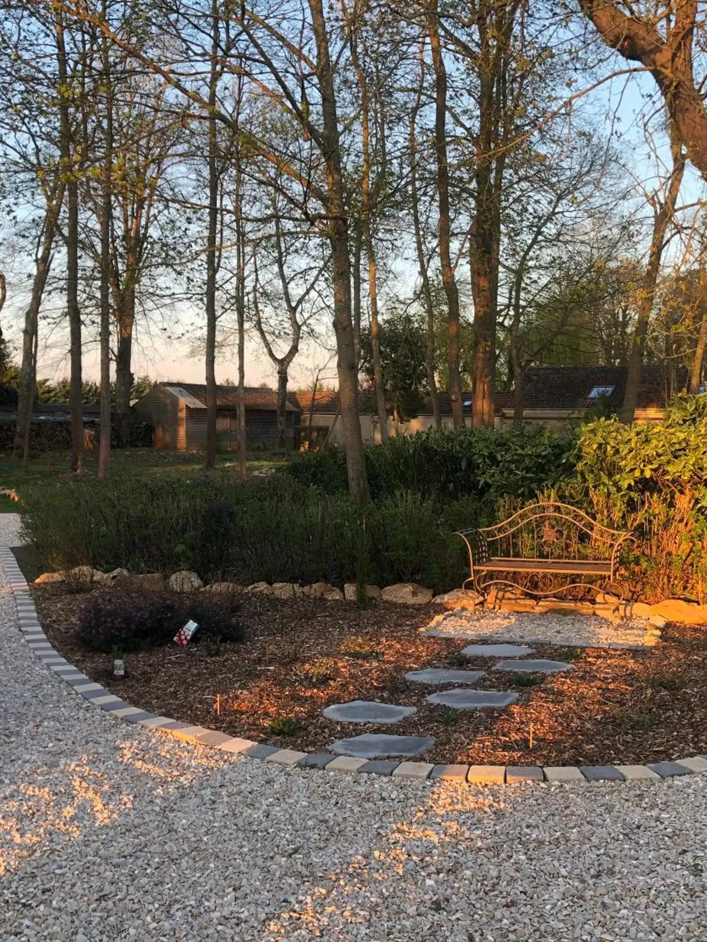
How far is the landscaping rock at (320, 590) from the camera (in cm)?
767.2
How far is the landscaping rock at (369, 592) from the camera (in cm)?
760.9
